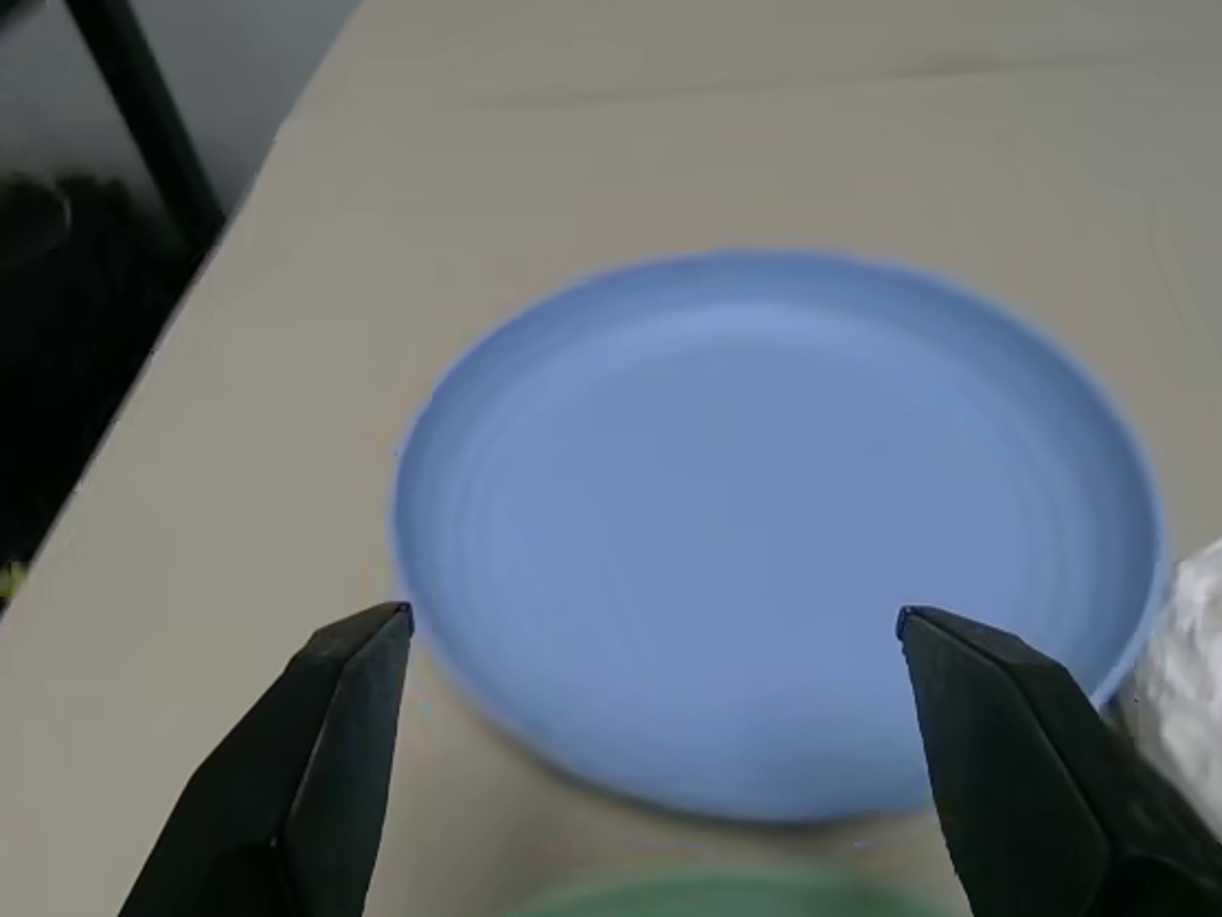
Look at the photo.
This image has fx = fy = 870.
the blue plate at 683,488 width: 18.4 centimeters
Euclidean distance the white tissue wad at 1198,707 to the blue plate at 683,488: 13.4 centimeters
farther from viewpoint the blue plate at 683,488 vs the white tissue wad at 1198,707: the blue plate
